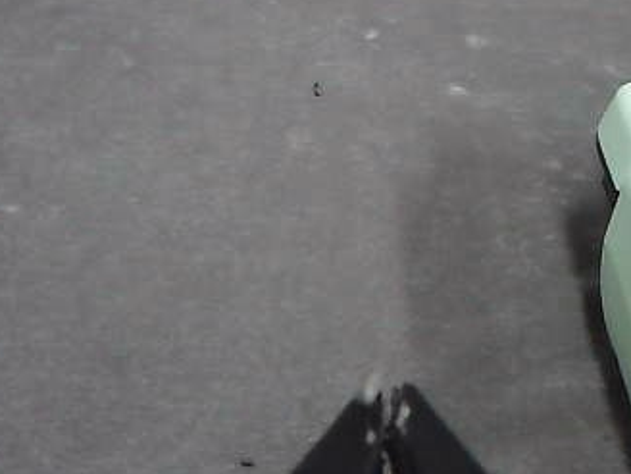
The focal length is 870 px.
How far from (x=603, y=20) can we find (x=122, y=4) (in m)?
0.305

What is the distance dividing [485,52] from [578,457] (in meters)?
0.301

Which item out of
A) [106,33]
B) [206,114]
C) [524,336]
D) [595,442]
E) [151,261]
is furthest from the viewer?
[106,33]

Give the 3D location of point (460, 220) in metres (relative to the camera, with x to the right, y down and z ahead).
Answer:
(0.061, -0.007, 0.365)

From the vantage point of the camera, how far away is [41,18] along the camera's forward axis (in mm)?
517

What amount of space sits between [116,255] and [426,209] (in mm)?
128

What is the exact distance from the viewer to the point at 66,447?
0.868ft

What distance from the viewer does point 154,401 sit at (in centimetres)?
27.9

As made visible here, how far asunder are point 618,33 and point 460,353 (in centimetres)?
32.5

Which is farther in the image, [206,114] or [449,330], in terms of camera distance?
[206,114]

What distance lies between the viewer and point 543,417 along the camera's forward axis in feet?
0.907

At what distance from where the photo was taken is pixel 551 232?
0.360 metres

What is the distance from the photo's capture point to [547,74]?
0.485 meters

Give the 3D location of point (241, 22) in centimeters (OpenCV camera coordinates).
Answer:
(-4.4, -12.9, 52.5)

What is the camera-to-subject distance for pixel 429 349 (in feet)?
0.986

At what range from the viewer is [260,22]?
52.7 centimetres

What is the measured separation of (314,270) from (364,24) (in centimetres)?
24.9

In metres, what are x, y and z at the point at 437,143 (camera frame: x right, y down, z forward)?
(0.059, -0.045, 0.416)

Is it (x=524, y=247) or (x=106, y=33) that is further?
(x=106, y=33)

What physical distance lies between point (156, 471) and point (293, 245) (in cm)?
11.5

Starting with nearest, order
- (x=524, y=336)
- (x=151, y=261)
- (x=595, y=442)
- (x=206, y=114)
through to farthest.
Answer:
(x=595, y=442), (x=524, y=336), (x=151, y=261), (x=206, y=114)

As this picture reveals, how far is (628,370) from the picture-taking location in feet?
0.888

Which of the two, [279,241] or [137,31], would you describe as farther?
[137,31]
